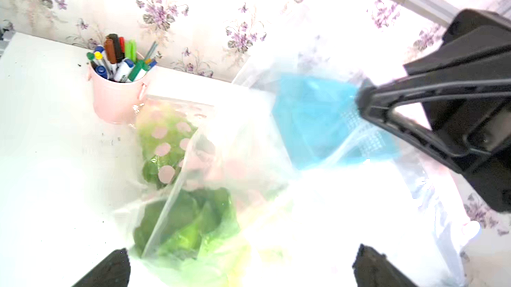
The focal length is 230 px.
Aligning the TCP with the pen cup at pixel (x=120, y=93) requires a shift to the left.
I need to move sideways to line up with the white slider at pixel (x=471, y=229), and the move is 160 mm to the right.
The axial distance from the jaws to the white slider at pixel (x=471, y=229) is 53 mm.
